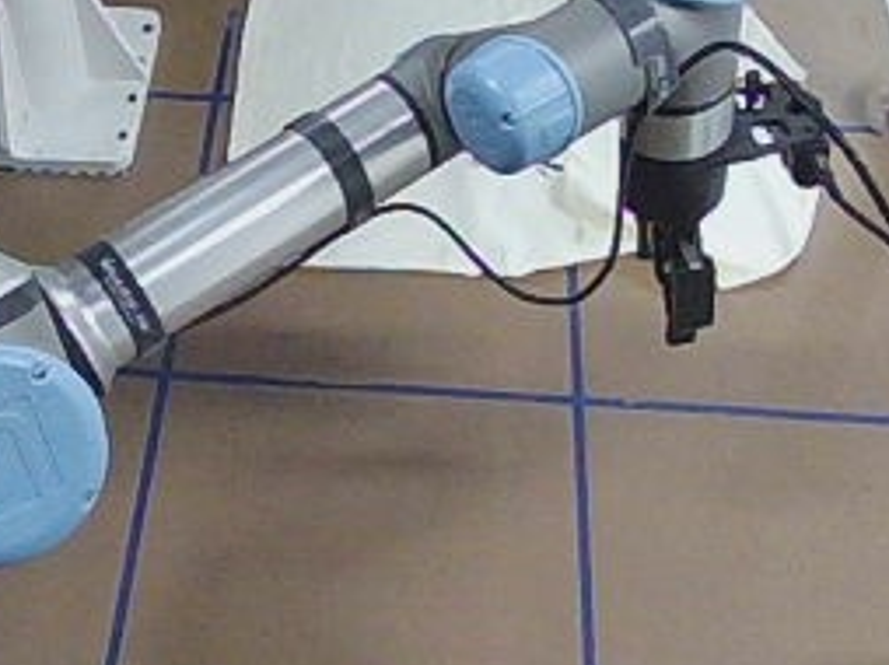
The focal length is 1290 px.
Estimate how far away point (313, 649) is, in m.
1.09
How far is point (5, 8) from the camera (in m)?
1.32
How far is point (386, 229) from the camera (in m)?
1.36
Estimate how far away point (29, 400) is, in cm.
62.4
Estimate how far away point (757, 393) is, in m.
1.24
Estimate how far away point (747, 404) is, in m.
1.23
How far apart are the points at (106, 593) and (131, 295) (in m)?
0.40
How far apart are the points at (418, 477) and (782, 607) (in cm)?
33.5
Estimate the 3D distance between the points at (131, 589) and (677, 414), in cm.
53.5
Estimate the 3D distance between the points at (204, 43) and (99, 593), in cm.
72.7
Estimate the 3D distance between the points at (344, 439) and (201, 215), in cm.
43.8
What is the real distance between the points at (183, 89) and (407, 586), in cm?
68.5
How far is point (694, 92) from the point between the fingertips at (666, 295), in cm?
23.3
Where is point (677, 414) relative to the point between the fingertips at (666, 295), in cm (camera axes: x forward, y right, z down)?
22.2, 6.7, 9.2
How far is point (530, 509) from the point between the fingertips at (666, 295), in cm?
25.2
